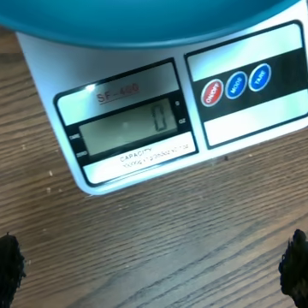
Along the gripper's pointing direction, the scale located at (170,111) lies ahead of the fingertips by 0.081 metres.
